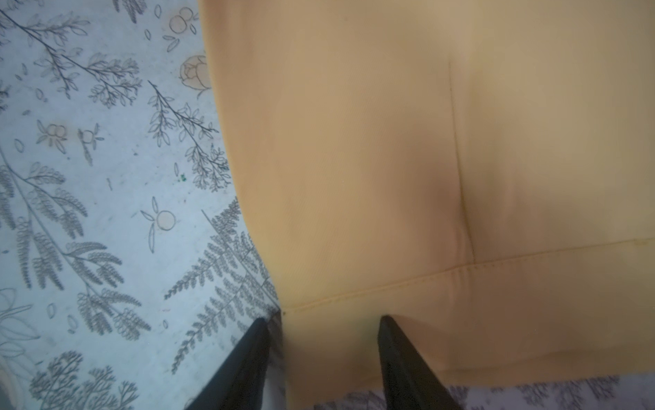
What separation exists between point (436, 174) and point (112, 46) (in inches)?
6.42

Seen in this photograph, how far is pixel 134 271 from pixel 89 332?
0.03m

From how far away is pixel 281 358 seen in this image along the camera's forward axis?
10.1cm

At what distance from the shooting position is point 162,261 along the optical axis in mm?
102

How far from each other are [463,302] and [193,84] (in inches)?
6.03

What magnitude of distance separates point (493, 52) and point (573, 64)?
0.113ft

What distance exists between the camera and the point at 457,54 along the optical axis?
4.11 inches

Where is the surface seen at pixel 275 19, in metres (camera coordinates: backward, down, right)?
(-0.107, -0.081, -0.025)

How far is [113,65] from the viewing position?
10.9 cm

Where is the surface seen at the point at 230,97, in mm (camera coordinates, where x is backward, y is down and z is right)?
(-107, -47, -45)

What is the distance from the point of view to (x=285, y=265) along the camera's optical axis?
0.10 meters

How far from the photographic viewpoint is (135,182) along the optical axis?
0.344 feet

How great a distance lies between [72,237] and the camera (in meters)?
0.10

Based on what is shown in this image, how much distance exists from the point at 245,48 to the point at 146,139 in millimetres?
61

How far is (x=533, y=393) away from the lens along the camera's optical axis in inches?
4.10

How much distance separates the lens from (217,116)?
0.355ft

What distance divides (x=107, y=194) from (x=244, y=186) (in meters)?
0.06

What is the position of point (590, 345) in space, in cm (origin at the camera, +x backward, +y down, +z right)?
(-10.3, 5.6, 11.2)
